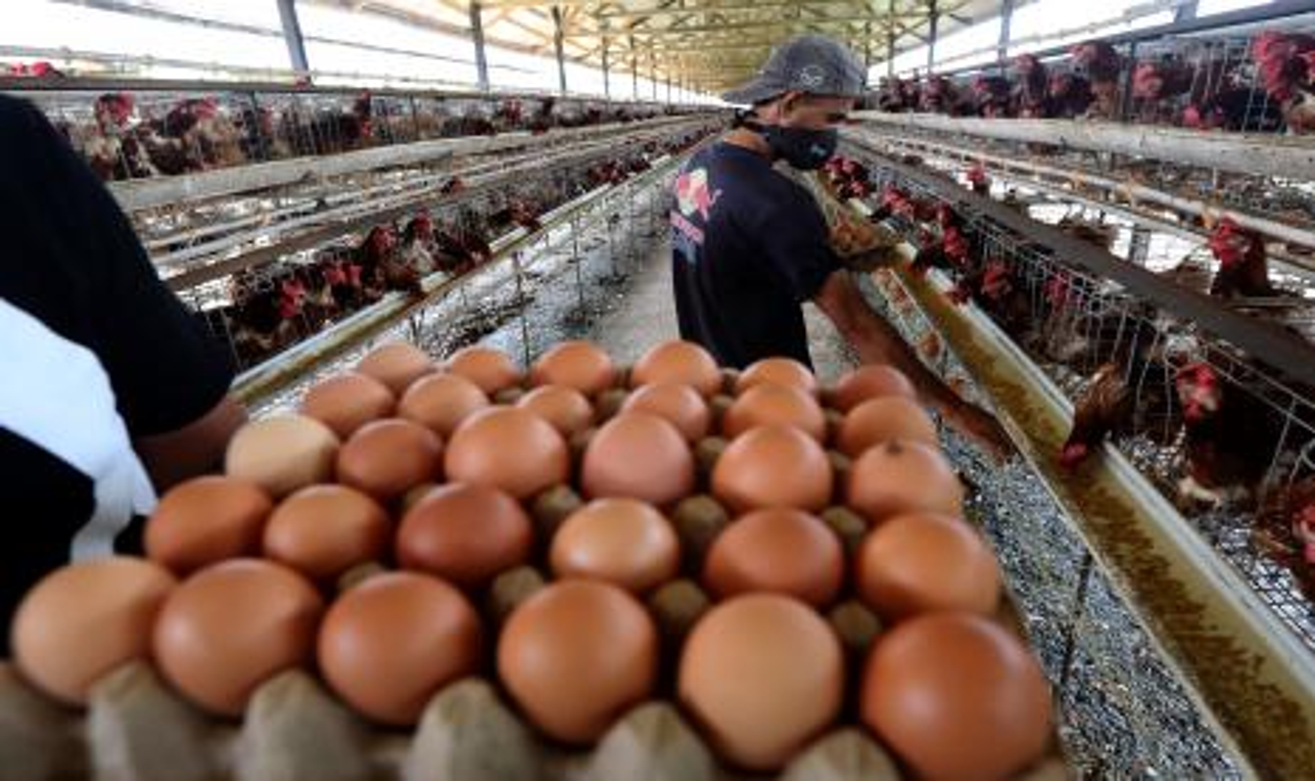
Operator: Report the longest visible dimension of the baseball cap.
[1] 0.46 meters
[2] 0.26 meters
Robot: [2] 0.26 meters
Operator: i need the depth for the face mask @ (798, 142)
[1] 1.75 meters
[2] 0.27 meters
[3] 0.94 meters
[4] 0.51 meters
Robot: [1] 1.75 meters
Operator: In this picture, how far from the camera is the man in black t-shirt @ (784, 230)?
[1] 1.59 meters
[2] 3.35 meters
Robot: [1] 1.59 meters
